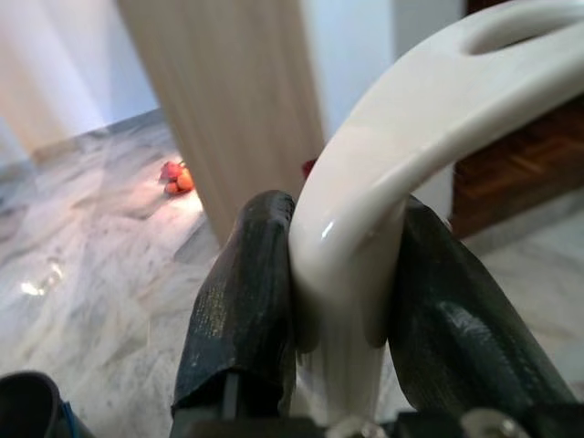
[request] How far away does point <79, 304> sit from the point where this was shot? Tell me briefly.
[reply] Roughly 48.9 inches from the viewpoint.
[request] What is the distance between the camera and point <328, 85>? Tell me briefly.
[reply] The depth is 38.4 inches.
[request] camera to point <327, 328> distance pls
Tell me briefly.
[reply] Around 2.7 inches.
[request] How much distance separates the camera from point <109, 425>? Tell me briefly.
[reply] It's about 34.4 inches away.
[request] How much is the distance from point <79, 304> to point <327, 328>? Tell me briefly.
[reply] Best guess: 55.4 inches.
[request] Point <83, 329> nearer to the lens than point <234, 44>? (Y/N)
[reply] N
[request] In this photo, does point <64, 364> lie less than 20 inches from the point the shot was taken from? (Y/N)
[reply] N
